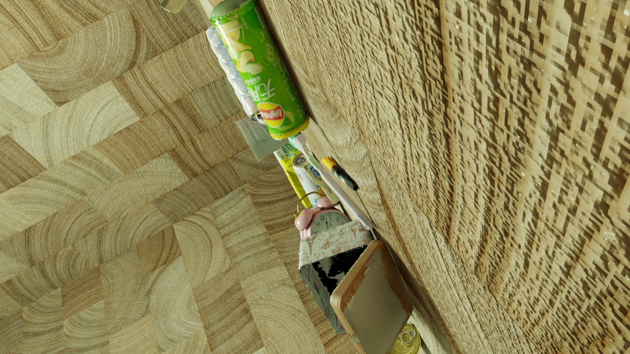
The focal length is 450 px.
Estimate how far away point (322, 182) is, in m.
0.921
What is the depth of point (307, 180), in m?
0.994
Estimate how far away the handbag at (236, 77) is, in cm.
89.1
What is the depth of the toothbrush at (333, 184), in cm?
71.4
